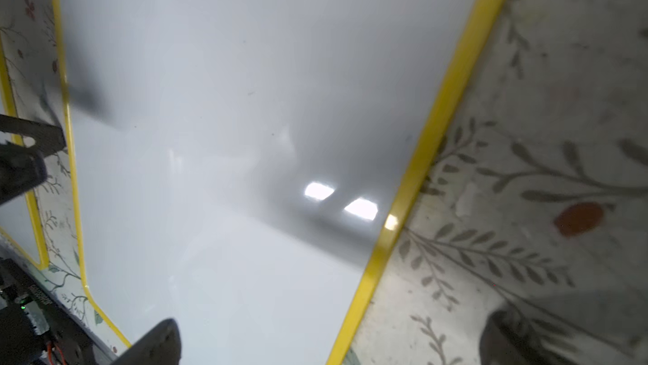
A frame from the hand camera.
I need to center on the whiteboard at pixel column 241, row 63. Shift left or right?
left
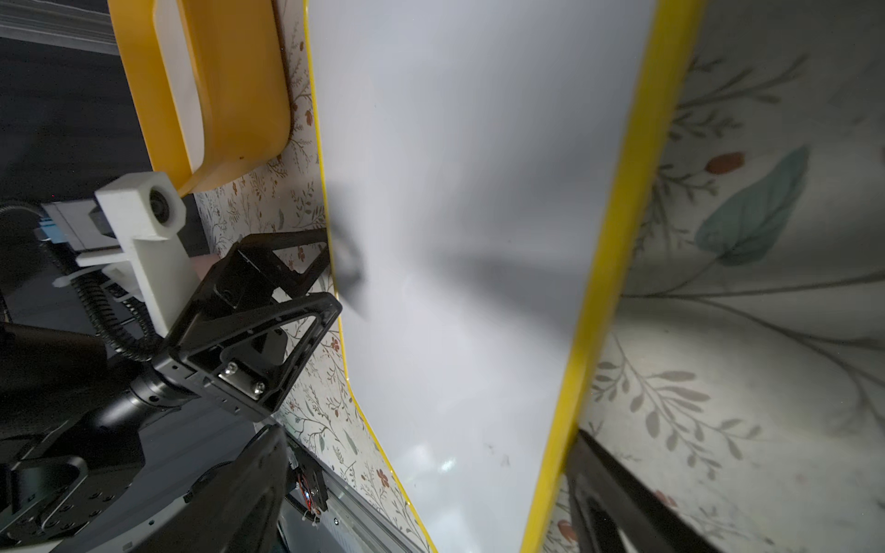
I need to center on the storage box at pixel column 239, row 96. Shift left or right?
left
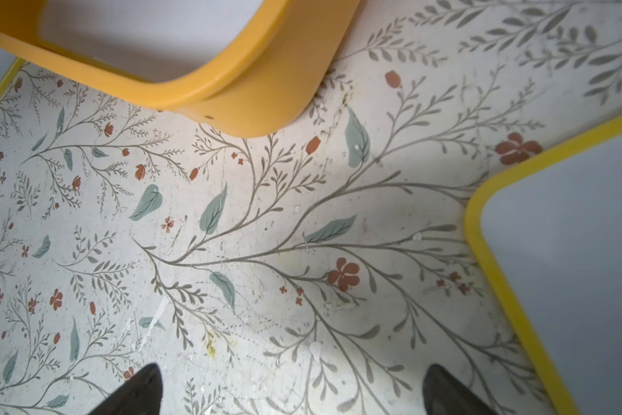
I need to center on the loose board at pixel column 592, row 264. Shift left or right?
right
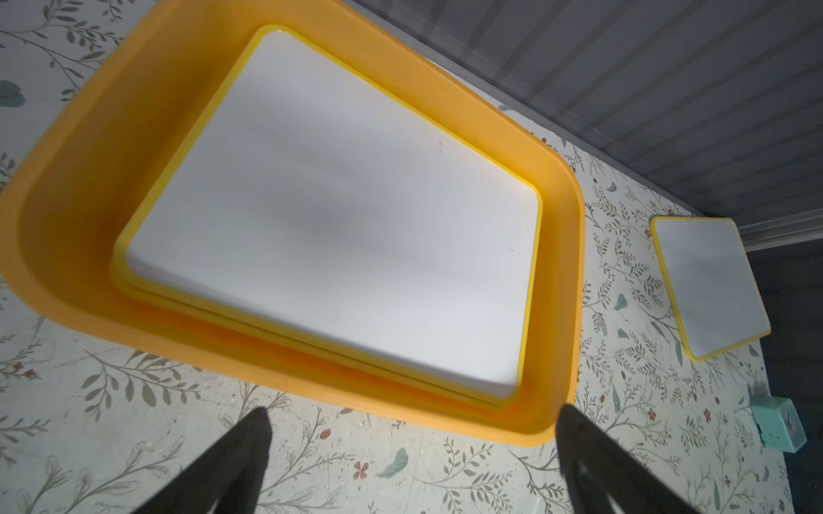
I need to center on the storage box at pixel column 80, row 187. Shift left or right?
left
